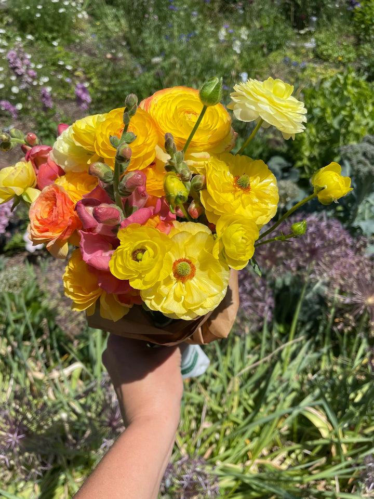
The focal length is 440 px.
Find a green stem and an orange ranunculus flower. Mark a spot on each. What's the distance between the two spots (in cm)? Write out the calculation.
Green stem: at (288, 214), depth ≈ 44.8 cm
Orange ranunculus flower: at (185, 118), depth ≈ 41.0 cm
Gap in the image plane ≈ 13.6 cm
Depth gap = 44.8 - 41.0 = 3.8 cm
Straight-line distance = sqrt(gap in the image plane^2 + depth gap^2) = sqrt(13.6^2 + 3.8^2) = 14.1 cm
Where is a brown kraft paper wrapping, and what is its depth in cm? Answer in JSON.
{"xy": [177, 327], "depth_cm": 48.3}
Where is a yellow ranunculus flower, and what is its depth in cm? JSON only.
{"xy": [189, 275], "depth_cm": 40.4}
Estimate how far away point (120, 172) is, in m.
0.386
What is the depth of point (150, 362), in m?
0.616
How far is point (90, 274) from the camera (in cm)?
44.6
